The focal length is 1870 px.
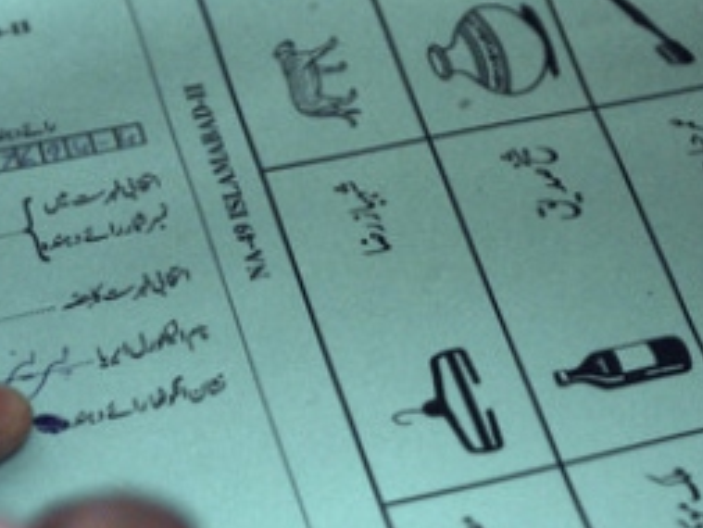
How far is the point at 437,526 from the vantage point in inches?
17.9

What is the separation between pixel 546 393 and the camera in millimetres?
482

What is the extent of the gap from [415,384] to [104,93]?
13 centimetres

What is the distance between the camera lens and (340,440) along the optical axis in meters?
0.47

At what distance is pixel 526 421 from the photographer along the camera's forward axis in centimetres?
48

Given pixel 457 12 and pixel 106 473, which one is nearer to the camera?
pixel 106 473

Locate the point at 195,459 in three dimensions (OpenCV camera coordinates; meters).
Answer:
(-0.04, 0.05, 0.46)

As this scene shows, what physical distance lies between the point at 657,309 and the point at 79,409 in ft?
0.51

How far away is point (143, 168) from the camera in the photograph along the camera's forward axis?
20.5 inches

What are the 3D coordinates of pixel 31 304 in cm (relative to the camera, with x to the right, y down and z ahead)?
(-8, 1, 49)

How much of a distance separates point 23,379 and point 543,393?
0.44 feet

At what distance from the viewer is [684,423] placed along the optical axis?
478 millimetres

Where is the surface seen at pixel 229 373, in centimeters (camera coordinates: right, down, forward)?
(-3, 3, 48)

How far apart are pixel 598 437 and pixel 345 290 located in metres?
0.08

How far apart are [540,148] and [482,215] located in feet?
0.10

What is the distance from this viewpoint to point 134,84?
1.76ft

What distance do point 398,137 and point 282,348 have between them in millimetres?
80

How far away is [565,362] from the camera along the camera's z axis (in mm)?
488

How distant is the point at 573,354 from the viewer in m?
0.49
